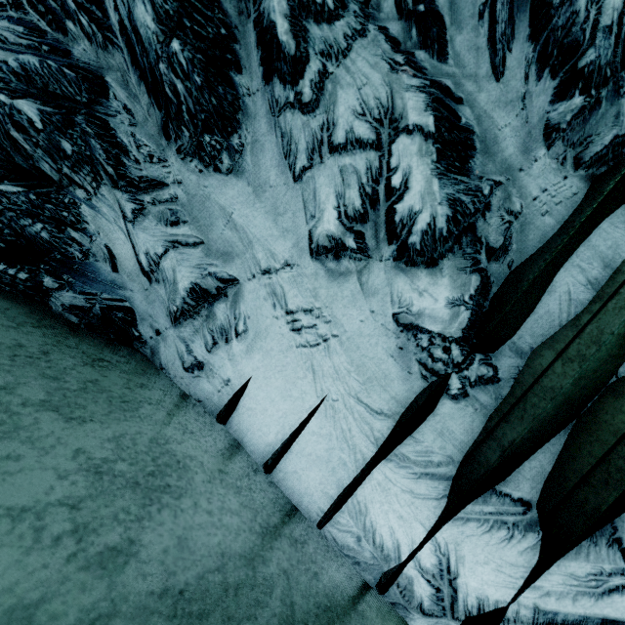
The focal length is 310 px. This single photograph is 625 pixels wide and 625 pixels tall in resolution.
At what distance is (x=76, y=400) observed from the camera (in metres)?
0.72

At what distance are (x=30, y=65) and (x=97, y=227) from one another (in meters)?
0.38

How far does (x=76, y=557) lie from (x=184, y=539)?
0.18 m

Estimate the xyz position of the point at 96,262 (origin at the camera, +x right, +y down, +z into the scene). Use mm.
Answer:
(-649, -151, 937)

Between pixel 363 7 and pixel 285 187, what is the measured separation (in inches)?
17.2

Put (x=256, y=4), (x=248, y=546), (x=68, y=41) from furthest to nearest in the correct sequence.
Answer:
(x=68, y=41), (x=256, y=4), (x=248, y=546)

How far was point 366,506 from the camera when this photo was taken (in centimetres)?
86

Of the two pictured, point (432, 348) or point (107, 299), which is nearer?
point (432, 348)

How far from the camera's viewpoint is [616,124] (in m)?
0.72

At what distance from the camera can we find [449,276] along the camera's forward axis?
0.80 metres

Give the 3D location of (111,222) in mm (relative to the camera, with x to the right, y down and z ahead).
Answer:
(-583, -262, 908)

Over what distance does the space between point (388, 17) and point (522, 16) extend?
0.30 m

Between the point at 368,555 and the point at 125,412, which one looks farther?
the point at 368,555

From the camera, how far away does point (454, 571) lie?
0.78 m

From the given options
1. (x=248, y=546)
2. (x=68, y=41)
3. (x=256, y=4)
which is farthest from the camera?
(x=68, y=41)

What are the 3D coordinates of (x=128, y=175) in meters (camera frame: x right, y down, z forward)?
(-0.51, -0.38, 0.87)

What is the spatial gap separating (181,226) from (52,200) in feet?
1.09

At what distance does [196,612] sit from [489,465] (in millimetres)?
696

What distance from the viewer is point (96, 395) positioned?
0.77m

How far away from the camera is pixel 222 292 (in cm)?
94

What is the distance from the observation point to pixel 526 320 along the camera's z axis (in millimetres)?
837

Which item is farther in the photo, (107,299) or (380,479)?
(107,299)

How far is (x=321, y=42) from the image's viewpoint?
72 cm
